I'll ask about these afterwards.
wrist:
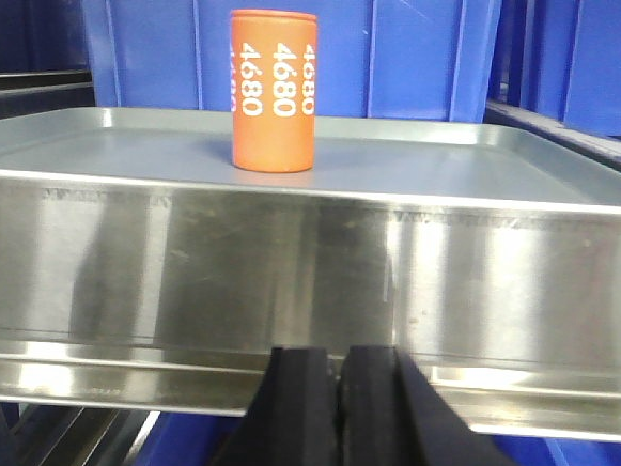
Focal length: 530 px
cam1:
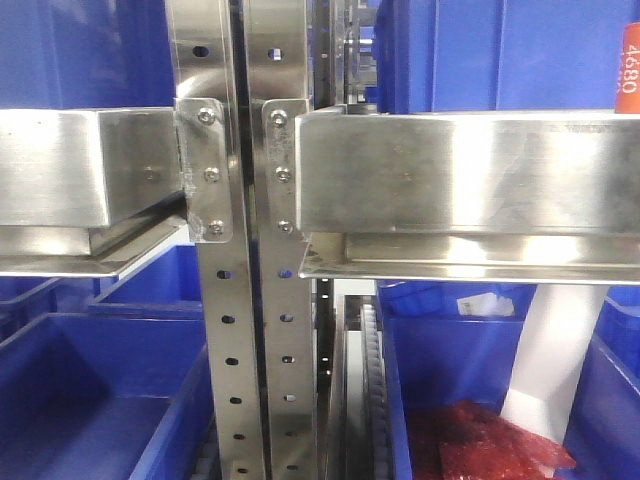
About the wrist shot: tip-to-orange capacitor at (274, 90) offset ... Left 2.8 cm / up 4.5 cm / forward 17.9 cm.
